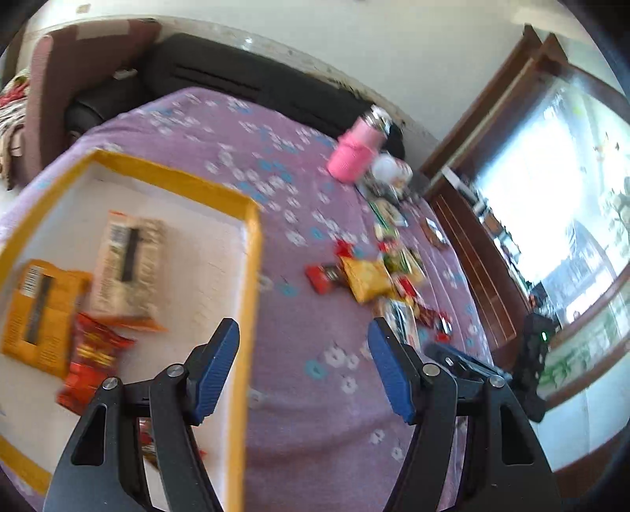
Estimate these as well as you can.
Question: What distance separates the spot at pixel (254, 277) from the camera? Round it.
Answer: About 20 cm.

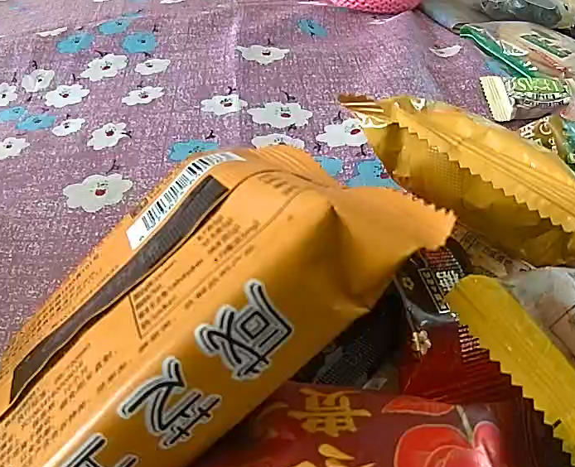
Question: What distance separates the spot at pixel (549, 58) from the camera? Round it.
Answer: About 28 cm.

